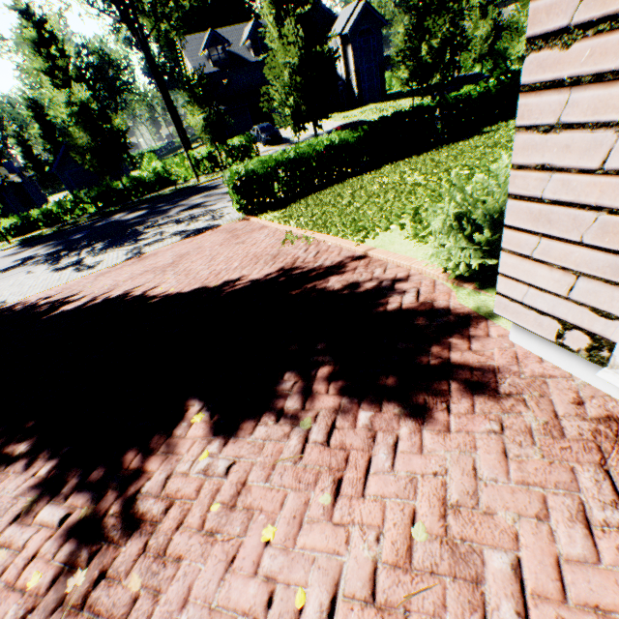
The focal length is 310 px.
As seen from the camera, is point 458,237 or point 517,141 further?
point 458,237

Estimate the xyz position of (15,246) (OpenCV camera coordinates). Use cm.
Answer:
(-1869, -403, 1970)

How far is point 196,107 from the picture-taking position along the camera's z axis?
2027 cm

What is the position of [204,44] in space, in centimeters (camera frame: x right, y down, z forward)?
(-1122, -2828, 3309)

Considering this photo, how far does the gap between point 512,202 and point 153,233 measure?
47.5 ft

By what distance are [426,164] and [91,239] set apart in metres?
16.2

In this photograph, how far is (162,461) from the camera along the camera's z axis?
2590 millimetres

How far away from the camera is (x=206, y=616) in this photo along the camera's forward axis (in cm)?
166

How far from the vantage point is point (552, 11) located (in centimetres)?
146

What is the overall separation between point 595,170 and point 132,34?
3199 cm

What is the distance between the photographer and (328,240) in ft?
20.2

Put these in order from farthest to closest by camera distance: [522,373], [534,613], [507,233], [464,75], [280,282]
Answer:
1. [464,75]
2. [280,282]
3. [522,373]
4. [507,233]
5. [534,613]

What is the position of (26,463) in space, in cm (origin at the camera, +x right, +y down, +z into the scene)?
(-277, 151, 303)

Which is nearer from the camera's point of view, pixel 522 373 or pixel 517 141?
pixel 517 141

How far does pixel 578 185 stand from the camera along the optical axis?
5.43 feet

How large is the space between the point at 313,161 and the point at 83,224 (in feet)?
56.6

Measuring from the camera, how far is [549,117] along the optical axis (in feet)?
5.40

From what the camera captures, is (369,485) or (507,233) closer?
(369,485)

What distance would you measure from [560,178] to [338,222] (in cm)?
564

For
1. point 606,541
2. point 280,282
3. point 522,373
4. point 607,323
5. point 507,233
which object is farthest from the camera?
point 280,282

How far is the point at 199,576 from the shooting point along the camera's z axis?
1.82 meters

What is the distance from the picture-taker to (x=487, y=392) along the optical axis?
7.68 ft

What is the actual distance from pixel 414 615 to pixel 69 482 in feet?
9.31
